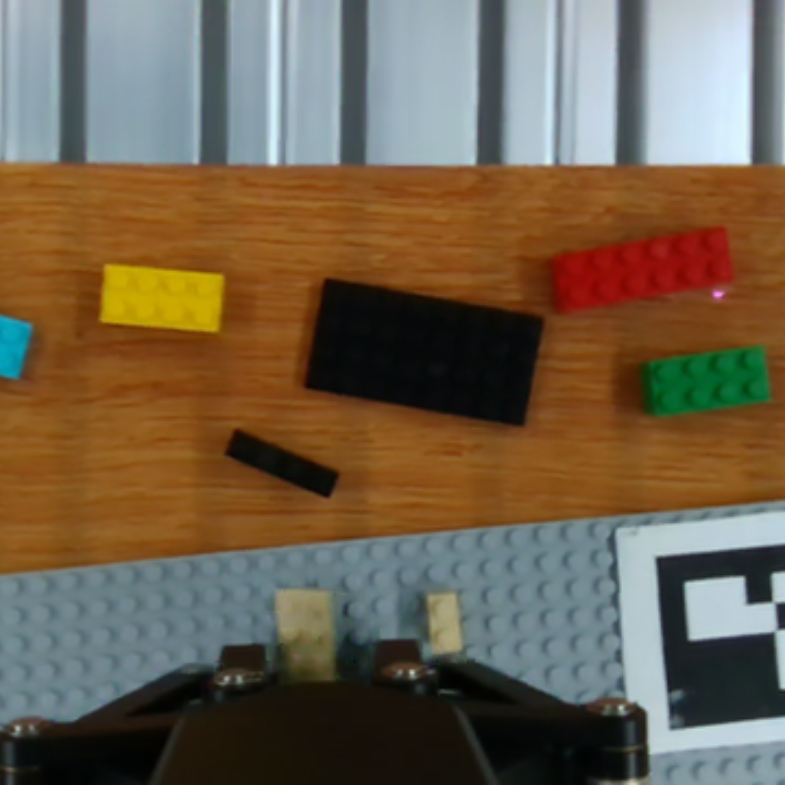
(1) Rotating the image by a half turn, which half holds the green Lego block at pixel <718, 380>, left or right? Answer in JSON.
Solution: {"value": "left"}
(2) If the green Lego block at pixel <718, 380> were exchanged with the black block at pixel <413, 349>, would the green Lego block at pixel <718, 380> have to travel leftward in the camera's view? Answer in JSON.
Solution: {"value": "yes"}
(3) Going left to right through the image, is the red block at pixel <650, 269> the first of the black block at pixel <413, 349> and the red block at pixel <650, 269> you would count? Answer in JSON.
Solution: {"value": "no"}
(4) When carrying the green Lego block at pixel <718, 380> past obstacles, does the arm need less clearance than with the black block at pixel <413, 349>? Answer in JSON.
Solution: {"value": "yes"}
